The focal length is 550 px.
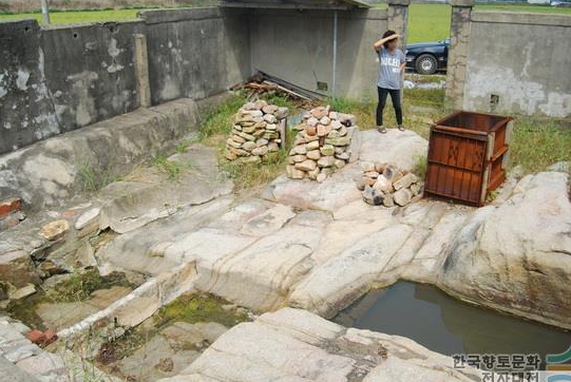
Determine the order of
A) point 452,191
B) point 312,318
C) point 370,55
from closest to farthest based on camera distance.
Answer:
1. point 312,318
2. point 452,191
3. point 370,55

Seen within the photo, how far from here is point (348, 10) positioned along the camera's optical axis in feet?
38.1

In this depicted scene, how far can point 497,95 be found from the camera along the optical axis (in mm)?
10821

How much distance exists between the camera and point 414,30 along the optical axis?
25080mm

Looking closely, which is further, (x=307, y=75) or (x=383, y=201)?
(x=307, y=75)

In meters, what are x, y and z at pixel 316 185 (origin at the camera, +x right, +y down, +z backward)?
(0.47, -0.09, -8.53)

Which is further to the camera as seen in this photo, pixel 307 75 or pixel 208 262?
pixel 307 75

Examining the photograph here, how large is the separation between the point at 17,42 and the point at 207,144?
3.72 meters

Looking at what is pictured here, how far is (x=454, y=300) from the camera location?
20.3 ft

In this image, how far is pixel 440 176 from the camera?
785 centimetres

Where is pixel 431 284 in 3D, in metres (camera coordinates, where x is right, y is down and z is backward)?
(1.68, 1.07, -6.36)

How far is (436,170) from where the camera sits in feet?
25.8

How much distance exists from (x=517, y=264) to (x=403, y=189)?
2.37 meters

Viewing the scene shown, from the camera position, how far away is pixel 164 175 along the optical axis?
9.01m

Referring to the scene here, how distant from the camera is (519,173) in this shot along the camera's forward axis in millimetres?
8518

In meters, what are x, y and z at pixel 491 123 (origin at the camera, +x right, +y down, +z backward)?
(3.10, -1.01, -8.30)

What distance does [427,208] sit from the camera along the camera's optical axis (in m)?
7.74

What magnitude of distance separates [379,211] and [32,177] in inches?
192

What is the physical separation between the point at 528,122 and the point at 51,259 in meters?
8.70

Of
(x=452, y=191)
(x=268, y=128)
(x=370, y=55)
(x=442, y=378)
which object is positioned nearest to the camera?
(x=442, y=378)

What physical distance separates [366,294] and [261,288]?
3.88 ft

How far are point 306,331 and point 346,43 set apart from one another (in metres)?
8.22

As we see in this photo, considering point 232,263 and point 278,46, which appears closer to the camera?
point 232,263
